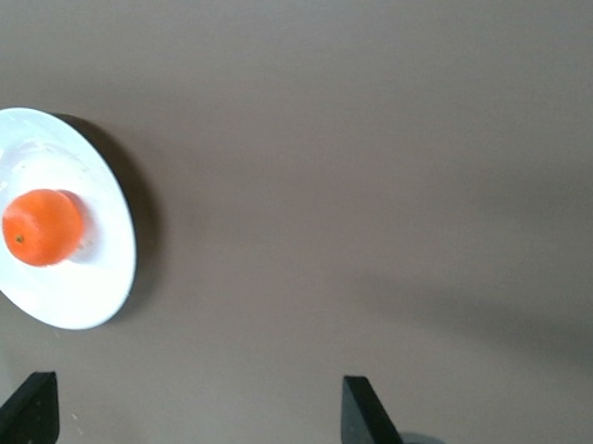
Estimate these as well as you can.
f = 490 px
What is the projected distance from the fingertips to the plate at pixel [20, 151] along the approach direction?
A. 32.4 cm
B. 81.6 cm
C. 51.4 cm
A.
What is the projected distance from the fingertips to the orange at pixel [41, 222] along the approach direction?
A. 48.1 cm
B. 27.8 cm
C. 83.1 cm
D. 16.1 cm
B.
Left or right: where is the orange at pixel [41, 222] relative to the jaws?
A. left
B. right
A.
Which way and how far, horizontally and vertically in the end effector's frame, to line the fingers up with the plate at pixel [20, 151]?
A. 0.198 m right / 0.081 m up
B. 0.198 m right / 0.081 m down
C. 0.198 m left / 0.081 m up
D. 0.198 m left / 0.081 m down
C.
